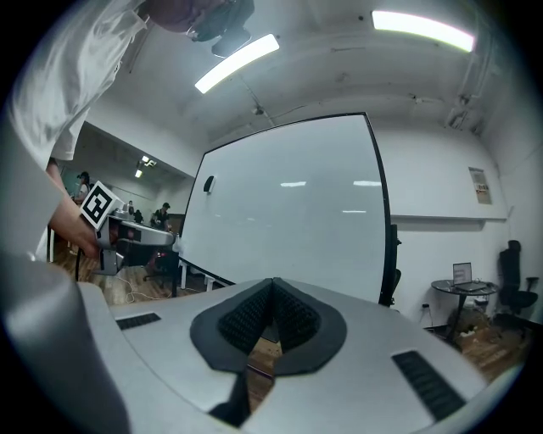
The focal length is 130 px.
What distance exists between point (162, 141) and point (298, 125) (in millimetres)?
2790

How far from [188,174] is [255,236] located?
2781mm

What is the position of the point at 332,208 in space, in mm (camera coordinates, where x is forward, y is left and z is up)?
(460, -223, 26)

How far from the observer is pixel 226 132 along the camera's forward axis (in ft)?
8.312

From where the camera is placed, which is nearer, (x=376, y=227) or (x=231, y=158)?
(x=376, y=227)

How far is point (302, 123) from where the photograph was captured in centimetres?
63.2

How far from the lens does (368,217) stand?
391 millimetres

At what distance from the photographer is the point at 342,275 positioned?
0.384 m

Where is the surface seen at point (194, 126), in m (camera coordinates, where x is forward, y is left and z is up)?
(2.368, 1.831, 2.065)

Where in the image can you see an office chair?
[512,287]

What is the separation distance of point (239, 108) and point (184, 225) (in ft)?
7.955

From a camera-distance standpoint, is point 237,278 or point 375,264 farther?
point 237,278

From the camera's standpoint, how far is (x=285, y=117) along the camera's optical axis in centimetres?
191.4

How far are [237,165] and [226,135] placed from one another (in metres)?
2.493

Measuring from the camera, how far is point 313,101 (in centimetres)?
155.5

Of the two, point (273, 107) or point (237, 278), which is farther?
point (273, 107)

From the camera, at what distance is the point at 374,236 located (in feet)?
1.205

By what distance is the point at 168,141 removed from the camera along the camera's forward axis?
6.434ft
